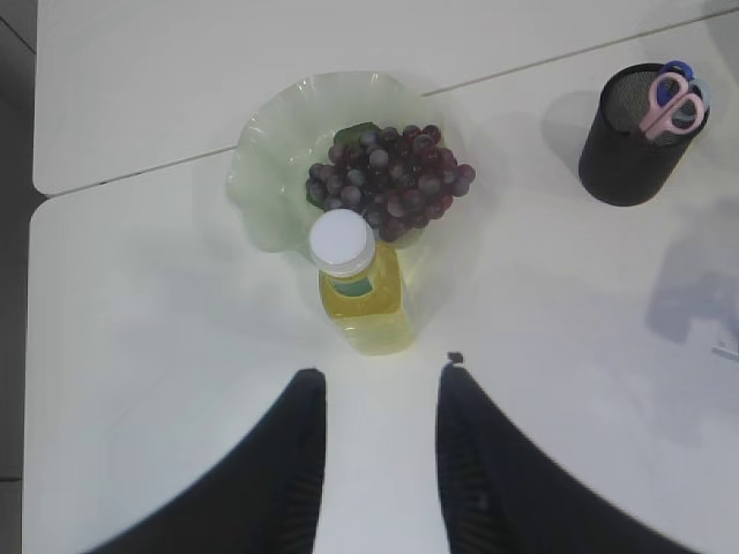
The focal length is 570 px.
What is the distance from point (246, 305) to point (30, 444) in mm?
244

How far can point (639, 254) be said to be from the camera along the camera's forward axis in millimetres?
523

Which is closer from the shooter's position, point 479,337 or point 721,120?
point 479,337

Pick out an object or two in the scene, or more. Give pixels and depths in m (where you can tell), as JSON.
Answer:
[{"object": "black mesh pen holder", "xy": [628, 151]}, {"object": "oil bottle", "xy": [359, 289], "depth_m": 0.388}, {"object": "green plate", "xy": [265, 185], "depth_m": 0.586}, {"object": "grapes", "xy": [386, 180], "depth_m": 0.517}, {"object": "pink scissors", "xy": [674, 105], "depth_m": 0.466}]

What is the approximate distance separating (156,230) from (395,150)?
282mm

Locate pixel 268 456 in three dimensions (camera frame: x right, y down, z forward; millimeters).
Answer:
(-15, 29, 83)

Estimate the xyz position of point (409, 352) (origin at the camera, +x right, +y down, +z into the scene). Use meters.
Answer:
(0.036, 0.087, 0.523)

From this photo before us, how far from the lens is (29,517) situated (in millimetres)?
527

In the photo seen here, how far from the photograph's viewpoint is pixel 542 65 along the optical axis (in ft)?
2.03

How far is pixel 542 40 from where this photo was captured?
0.63 m

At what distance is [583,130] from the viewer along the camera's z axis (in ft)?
1.90

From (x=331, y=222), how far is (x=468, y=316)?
0.22 metres

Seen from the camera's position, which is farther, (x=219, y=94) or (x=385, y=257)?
(x=219, y=94)

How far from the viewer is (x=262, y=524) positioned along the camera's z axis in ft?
0.22

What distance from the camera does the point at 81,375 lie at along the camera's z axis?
1.871 ft

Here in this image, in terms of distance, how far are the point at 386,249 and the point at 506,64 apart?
1.068 ft

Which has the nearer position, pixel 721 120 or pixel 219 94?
pixel 721 120

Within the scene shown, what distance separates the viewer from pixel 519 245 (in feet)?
1.79
